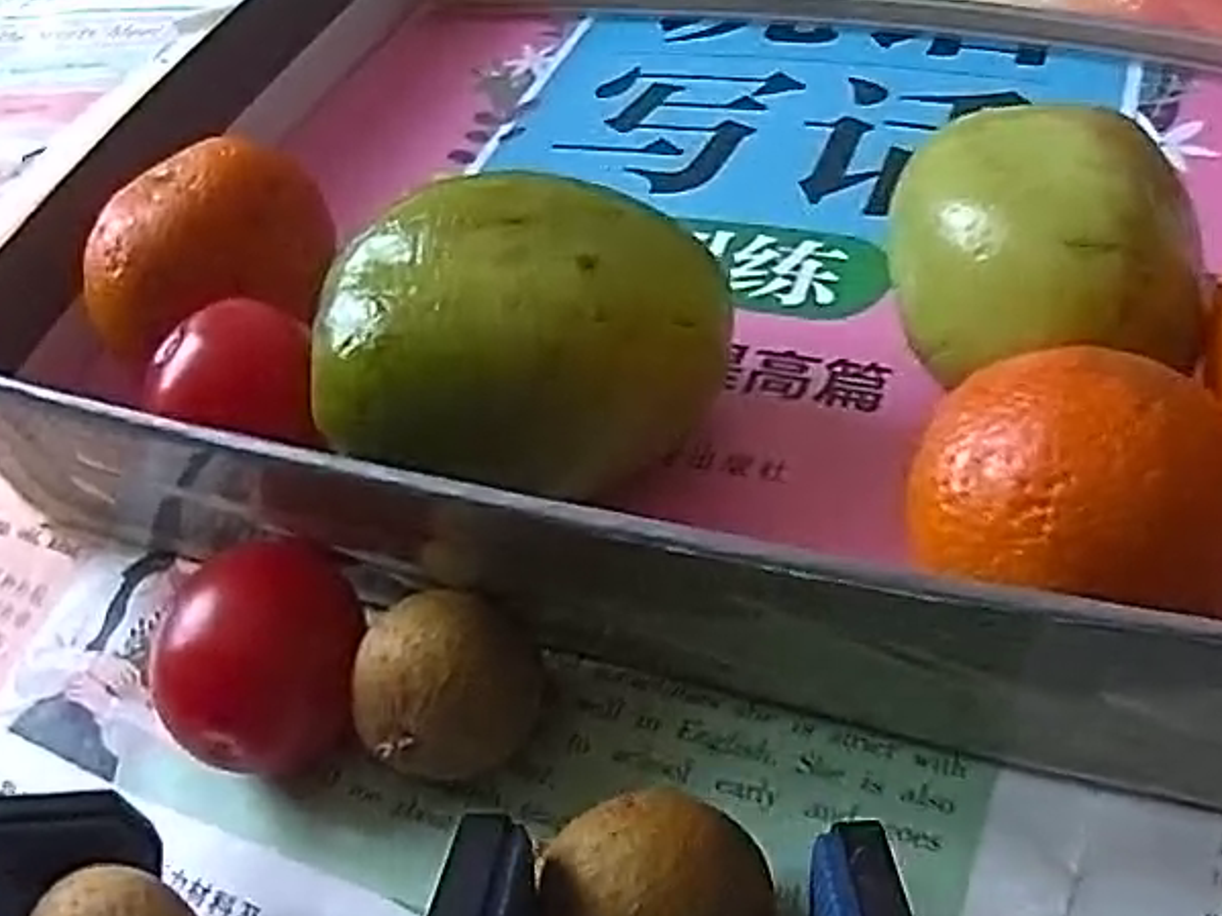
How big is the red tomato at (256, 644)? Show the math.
True span ≈ 3.0 cm
Endpoints: (238, 772), (272, 537)
Span in the image = √((272 - 238)² + (772 - 537)²) = 237 px
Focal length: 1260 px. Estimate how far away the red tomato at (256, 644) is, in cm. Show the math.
Distance from the camera = focal length · true span / span in the image = 1260 · 3.0 / 237 = 15.9 cm
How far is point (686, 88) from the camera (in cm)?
22.7
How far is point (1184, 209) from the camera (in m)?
0.14
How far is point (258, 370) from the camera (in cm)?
15.9
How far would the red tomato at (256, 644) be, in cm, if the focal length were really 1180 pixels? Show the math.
Distance from the camera = focal length · true span / span in the image = 1180 · 3.0 / 237 = 14.9 cm
